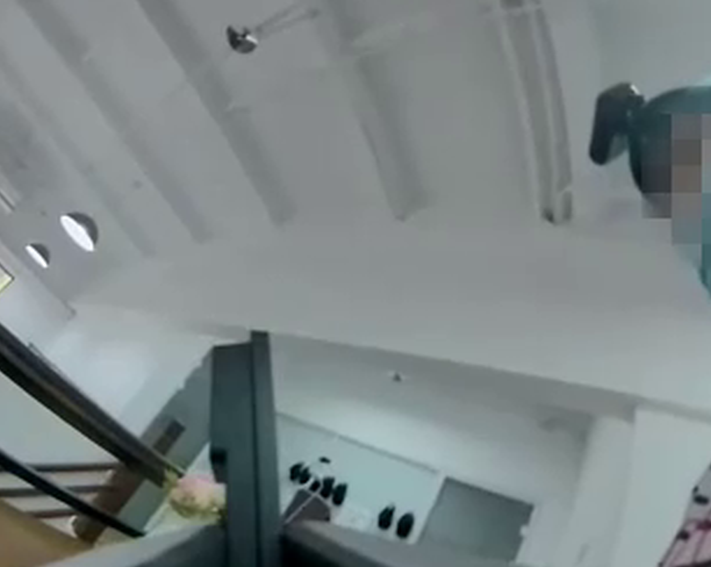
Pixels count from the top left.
What depth does the camera see the spot at 326,182 at? -> The depth is 358 cm.
The spot at 468,247 or the spot at 540,496: which one is farther away from the camera? -> The spot at 540,496, I'd say.
Now find how far the spot at 468,247 is from the spot at 326,182. -> I get 158 cm.
Compute the depth of the spot at 386,447 in camera coordinates. -> It's about 374 cm away.
How far into the scene is the spot at 159,36, counting from the camera? -> Close to 281 cm.
What's the range from the camera to the spot at 375,458? -> Roughly 379 cm.
what depth is the spot at 8,133 at -> Close to 353 cm.
